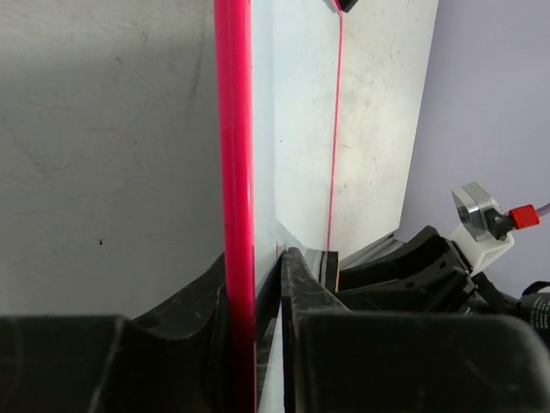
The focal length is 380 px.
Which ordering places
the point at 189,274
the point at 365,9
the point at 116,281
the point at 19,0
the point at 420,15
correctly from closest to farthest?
the point at 19,0 → the point at 116,281 → the point at 189,274 → the point at 365,9 → the point at 420,15

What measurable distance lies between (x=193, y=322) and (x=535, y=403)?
5.8 centimetres

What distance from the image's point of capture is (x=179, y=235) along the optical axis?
25.1 cm

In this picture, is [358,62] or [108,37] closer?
[108,37]

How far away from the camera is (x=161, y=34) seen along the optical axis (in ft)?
0.685

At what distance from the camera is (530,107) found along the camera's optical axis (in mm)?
687

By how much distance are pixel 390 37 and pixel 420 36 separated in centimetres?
16.4

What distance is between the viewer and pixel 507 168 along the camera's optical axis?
717 millimetres

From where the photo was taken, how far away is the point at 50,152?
0.563 ft

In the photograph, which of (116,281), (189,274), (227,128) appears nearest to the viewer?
(227,128)

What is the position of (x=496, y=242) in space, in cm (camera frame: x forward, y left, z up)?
(32.9, -19.3, -3.1)

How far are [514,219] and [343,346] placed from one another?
1.115 feet

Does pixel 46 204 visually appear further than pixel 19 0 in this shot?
Yes

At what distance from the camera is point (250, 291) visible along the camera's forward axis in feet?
0.283

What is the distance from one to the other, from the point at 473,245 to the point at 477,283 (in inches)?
1.85

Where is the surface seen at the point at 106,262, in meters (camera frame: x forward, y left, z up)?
(0.208, 0.092, -0.031)

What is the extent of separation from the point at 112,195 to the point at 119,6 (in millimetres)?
94

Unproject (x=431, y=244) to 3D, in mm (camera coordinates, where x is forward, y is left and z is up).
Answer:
(373, -155, -37)

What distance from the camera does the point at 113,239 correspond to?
0.209 meters

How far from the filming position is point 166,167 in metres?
0.231

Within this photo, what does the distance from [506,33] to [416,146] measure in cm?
25.2

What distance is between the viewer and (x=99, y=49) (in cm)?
18.1

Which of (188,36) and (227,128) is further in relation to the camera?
(188,36)
